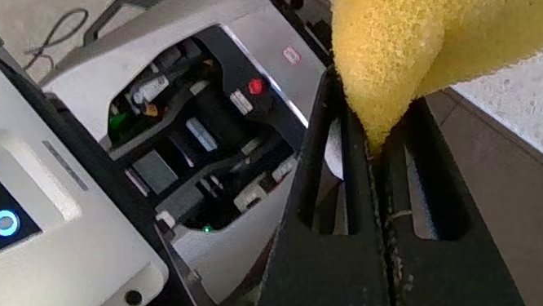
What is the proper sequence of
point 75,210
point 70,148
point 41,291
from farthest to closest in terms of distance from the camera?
point 70,148 → point 75,210 → point 41,291

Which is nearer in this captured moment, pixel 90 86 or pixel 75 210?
pixel 75 210

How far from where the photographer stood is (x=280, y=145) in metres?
1.174

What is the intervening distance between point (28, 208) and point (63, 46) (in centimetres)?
119.5

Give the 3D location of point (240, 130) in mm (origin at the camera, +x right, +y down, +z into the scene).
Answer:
(-67, -50, 1118)

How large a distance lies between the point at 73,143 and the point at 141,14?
74.2 centimetres

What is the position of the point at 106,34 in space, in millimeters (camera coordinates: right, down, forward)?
(-355, -257, 1135)

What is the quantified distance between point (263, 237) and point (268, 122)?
273 millimetres

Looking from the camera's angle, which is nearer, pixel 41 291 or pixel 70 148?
pixel 41 291

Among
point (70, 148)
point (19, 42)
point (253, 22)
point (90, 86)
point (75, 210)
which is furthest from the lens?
point (19, 42)

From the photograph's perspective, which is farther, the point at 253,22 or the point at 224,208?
the point at 224,208

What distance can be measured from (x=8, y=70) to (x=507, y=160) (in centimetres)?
103.8

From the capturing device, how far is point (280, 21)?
0.998m

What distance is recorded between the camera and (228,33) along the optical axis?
1.036 metres

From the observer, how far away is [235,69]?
1068mm

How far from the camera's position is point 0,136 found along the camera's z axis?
0.325m

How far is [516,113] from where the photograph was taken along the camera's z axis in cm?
26.0

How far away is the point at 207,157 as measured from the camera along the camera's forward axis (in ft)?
3.630

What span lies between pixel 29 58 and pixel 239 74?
735 mm

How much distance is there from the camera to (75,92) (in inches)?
47.64

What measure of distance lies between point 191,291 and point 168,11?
2.527 feet

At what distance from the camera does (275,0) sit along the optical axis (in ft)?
3.274

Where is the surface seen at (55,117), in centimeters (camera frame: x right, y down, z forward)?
(-16.5, -2.9, 41.5)
